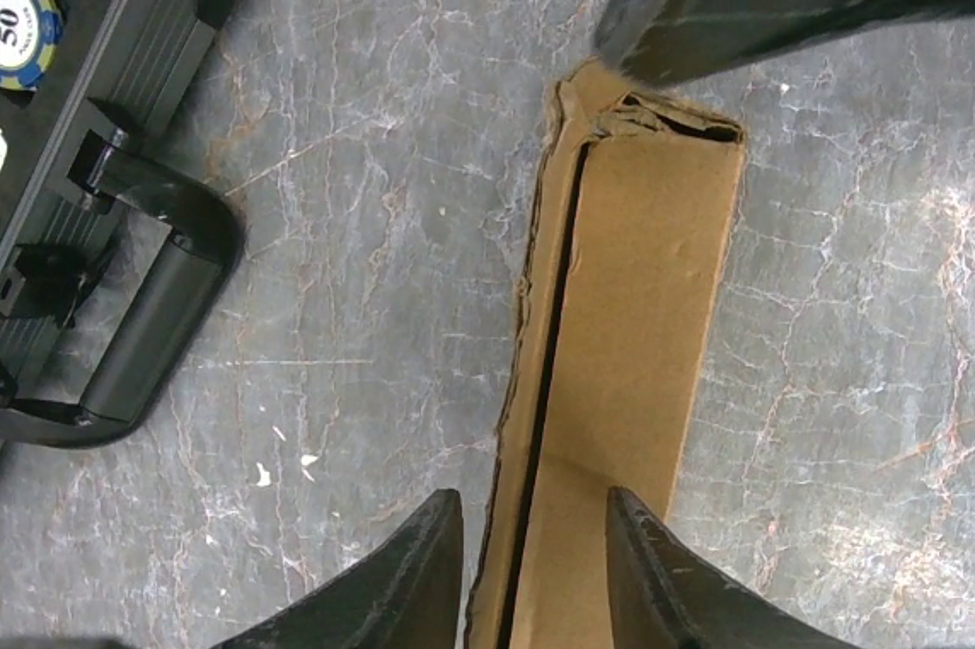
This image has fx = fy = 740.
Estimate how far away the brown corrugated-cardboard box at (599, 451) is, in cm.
15.1
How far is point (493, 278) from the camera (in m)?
0.283
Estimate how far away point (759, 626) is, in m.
0.080
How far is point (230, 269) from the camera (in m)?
0.311
